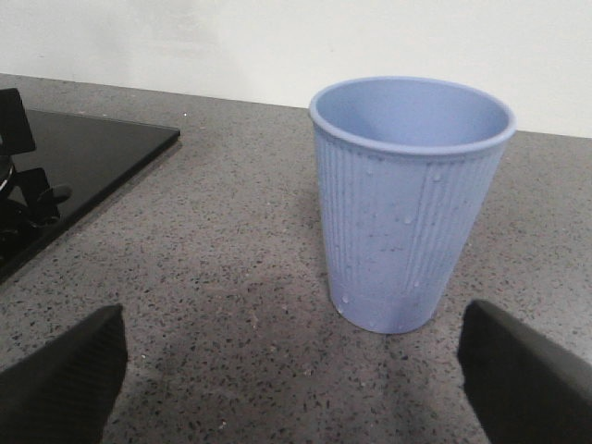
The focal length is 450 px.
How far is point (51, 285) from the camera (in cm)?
25.1
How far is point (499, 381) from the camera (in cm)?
9.9
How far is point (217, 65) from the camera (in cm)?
47.9
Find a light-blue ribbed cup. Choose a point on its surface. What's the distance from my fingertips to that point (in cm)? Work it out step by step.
Where the fingertips would meet: at (302, 335), depth ≈ 11.7 cm
Light-blue ribbed cup: at (398, 261), depth ≈ 17.9 cm
Ahead = object depth - fingertip depth = 17.9 - 11.7 = 6.2 cm
Right of the fingertips ≈ 3.8 cm
Down from the fingertips ≈ -1.2 cm
Total distance = √(ahead² + right² + down²) = √(6.2² + 3.8² + (-1.2)²) = 7.4 cm
